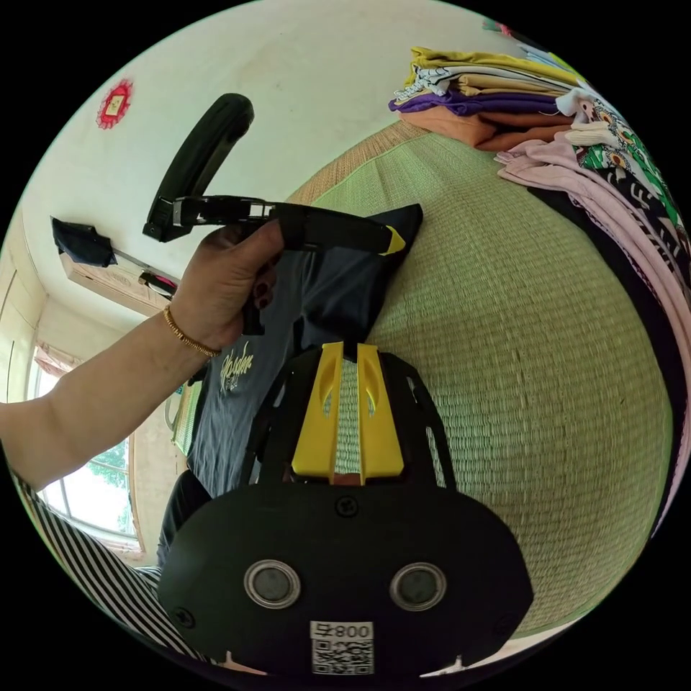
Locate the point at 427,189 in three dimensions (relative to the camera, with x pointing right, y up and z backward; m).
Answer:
(0.123, 0.251, -0.244)

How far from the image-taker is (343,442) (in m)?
0.208

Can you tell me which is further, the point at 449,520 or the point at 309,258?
the point at 309,258

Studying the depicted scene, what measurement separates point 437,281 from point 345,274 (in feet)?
0.439

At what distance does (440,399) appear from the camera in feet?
0.520

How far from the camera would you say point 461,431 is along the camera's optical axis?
13.9 cm

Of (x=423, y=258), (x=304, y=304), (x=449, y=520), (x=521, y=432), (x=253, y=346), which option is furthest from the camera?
(x=253, y=346)

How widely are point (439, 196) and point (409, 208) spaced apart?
0.054 m

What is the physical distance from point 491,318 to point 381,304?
0.402 feet

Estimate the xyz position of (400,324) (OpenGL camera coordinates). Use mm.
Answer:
(55, 28, -209)

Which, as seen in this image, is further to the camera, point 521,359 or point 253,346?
point 253,346

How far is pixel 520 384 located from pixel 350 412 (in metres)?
0.167

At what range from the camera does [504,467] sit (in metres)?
0.108

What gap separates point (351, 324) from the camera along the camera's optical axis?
24.3cm

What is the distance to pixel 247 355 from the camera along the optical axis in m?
0.454

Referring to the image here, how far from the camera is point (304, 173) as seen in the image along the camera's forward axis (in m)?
0.659

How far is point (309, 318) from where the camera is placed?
11.29 inches

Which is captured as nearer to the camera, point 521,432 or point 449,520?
point 449,520

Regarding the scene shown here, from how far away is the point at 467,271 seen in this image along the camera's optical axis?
17.6 centimetres

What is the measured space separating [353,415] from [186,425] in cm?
103.6

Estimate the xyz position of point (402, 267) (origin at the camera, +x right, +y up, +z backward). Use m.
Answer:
(0.065, 0.101, -0.231)

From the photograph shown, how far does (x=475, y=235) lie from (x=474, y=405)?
0.180 meters

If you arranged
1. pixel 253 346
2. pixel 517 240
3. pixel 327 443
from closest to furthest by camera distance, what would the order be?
1. pixel 327 443
2. pixel 517 240
3. pixel 253 346
